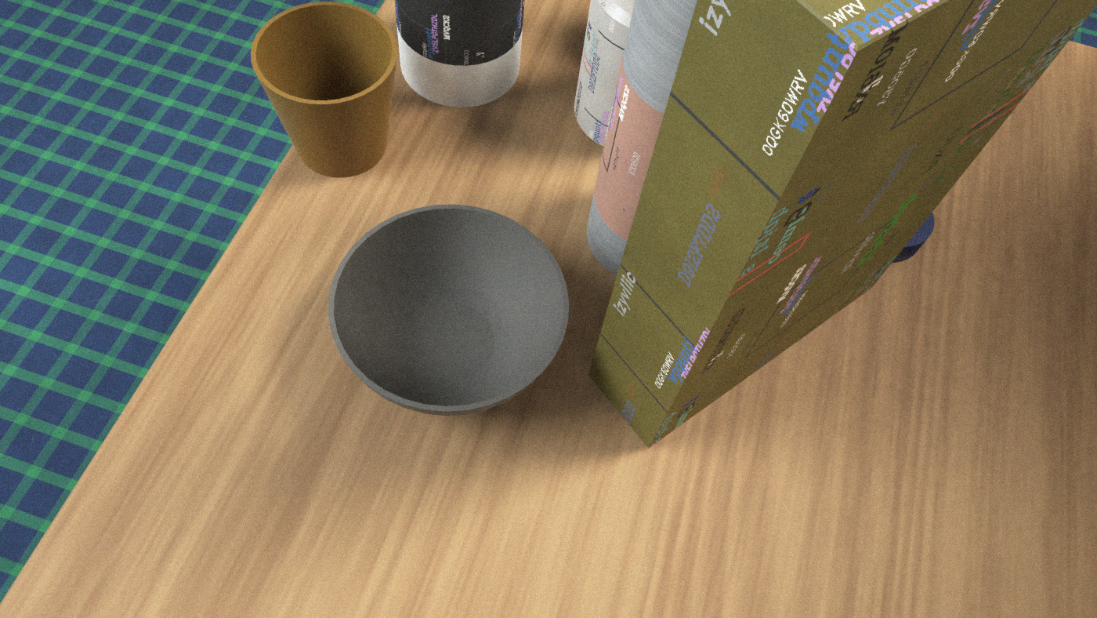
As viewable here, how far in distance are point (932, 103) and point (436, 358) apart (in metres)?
0.300

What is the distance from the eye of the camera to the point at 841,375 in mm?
524

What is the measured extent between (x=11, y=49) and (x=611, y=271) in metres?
1.385

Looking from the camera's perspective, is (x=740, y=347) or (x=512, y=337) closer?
(x=740, y=347)

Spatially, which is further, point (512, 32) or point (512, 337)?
point (512, 32)

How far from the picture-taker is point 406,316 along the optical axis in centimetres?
51.3

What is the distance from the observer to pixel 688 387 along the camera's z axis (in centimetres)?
42.6

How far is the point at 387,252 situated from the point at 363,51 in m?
0.145

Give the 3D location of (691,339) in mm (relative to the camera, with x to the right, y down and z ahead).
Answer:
(65, 14, 383)

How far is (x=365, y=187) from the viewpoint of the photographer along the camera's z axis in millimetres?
565

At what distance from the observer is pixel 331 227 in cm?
54.6

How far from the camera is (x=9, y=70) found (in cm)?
142.8

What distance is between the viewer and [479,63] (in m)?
0.575

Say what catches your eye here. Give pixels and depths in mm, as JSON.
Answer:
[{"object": "bowl", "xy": [448, 309], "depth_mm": 519}]

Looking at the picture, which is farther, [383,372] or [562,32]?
[562,32]

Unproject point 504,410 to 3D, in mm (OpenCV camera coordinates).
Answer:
(-26, 59, 493)

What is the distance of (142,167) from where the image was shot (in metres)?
1.352

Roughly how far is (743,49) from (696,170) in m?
0.060
